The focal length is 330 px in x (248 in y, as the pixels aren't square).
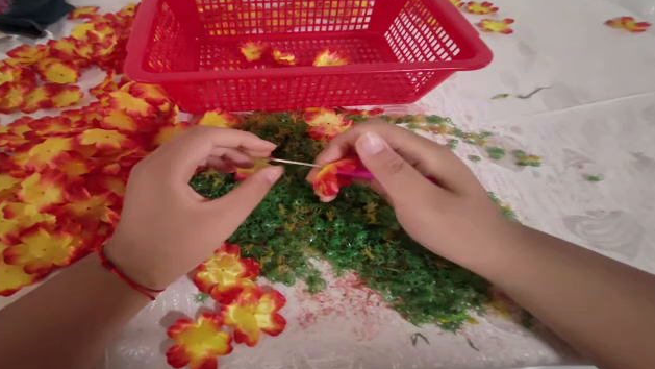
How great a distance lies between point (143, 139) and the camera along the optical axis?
295 mm

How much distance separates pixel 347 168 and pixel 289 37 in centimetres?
35.2

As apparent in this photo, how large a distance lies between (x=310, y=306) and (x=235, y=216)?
0.126 m

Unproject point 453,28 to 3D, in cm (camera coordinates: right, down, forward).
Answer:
(12.6, -21.3, 34.7)

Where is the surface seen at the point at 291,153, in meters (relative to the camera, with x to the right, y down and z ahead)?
(-0.037, -0.042, 0.323)

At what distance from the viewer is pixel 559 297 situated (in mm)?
232

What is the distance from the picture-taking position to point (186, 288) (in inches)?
10.14

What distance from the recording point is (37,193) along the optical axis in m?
0.239

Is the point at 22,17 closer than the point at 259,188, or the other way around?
the point at 259,188

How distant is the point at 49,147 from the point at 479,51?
1.352 ft

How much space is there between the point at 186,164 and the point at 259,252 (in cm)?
12.8

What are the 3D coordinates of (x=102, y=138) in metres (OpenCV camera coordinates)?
(-0.202, -0.055, 0.259)

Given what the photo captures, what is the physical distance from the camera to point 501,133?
0.407m

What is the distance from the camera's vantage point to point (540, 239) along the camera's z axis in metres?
0.243

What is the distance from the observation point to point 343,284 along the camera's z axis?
28.6cm

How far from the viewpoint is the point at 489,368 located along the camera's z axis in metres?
0.280

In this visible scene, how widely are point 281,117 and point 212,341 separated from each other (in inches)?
10.57

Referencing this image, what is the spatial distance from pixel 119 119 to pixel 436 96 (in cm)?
37.3

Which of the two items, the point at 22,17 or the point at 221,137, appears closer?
the point at 221,137

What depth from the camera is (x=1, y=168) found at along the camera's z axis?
0.877ft
